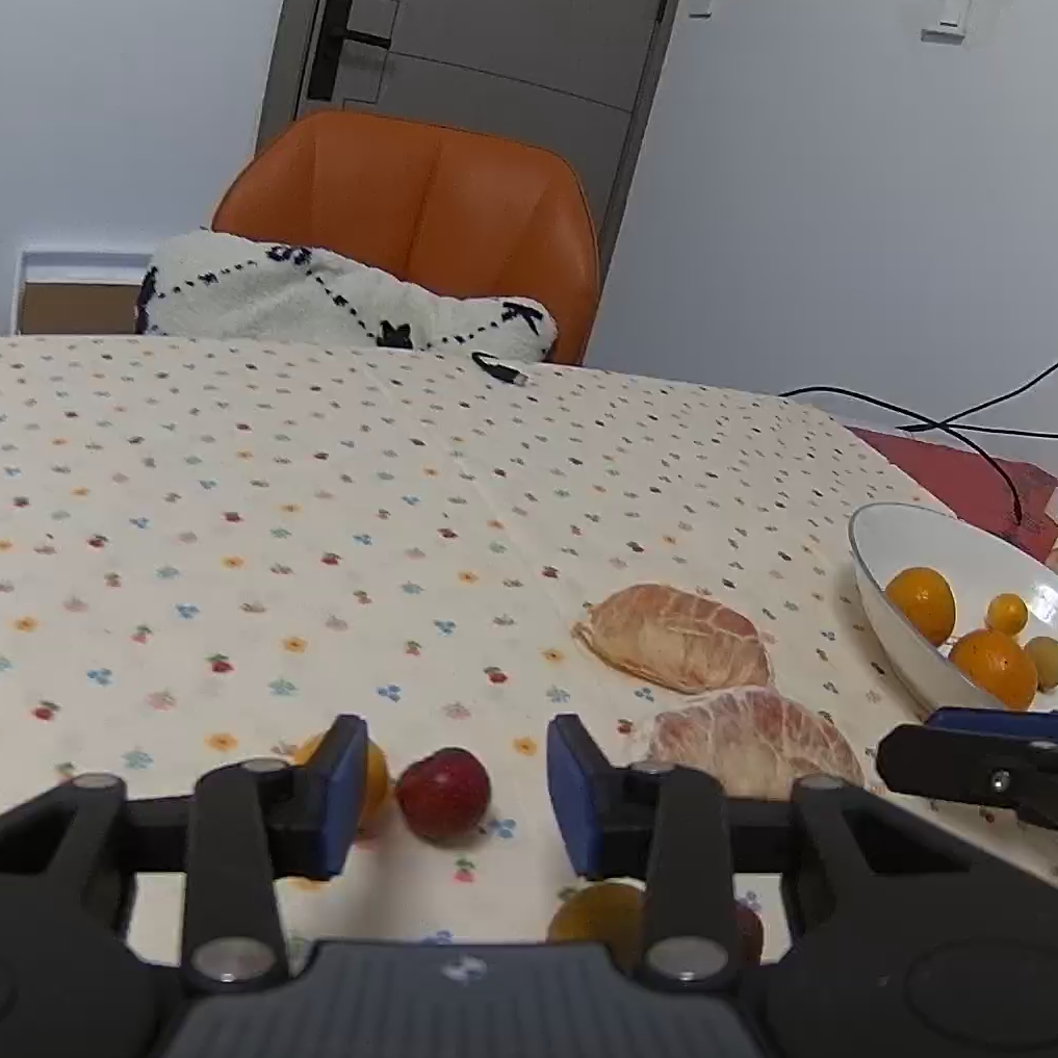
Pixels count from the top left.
Input: Putting the orange at column 981, row 654 into the spot the small red fruit at column 444, row 791 currently occupies means moving it which way in the image, right or left?
Output: left
Input: Tallying items from right to left across the image, does the small red fruit at column 444, row 791 get tallied before the orange at column 981, row 654?
Output: no
